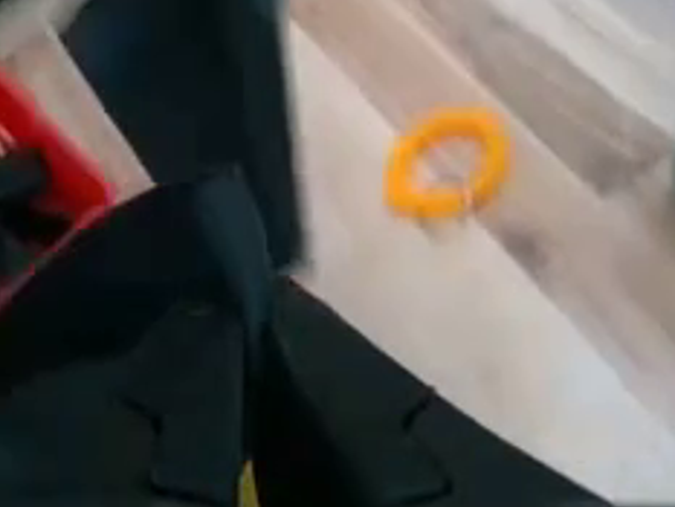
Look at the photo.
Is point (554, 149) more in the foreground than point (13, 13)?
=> Yes.
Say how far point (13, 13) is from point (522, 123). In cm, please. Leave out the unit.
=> 28.1
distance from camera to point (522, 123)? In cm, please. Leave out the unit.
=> 42.8
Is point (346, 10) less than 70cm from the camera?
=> Yes.
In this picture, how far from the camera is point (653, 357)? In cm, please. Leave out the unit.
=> 38.7
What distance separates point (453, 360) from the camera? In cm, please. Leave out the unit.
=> 39.8
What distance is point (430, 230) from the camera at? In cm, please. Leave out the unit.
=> 41.8
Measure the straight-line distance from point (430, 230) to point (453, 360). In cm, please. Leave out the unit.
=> 5.6
